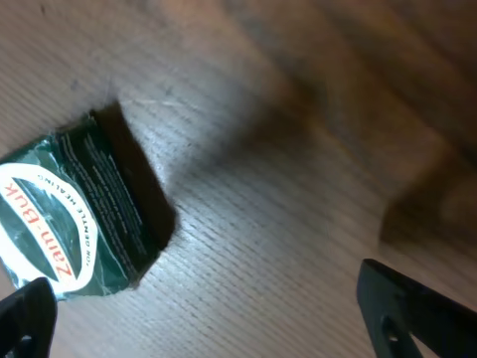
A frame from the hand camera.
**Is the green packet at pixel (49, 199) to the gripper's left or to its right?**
Left

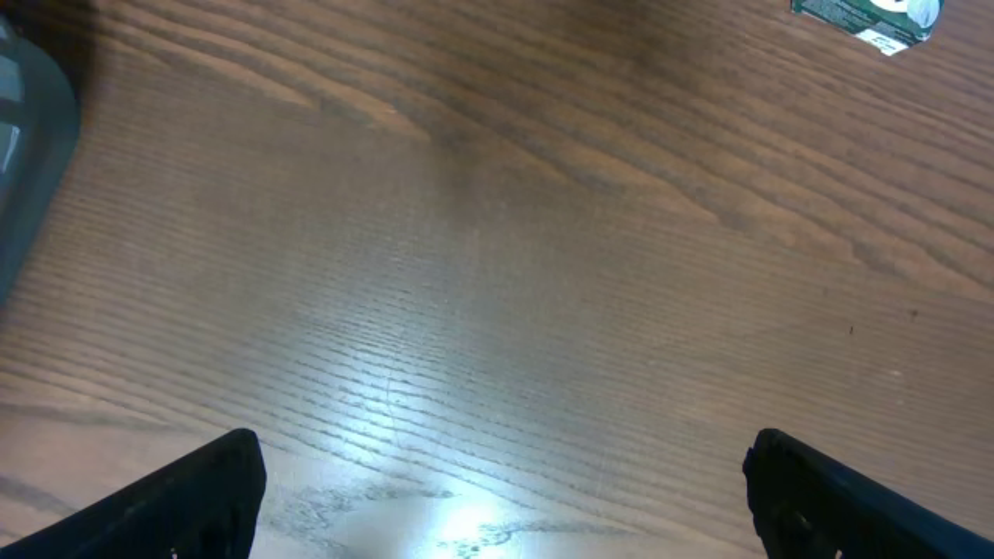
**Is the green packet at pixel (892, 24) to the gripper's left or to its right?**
Right

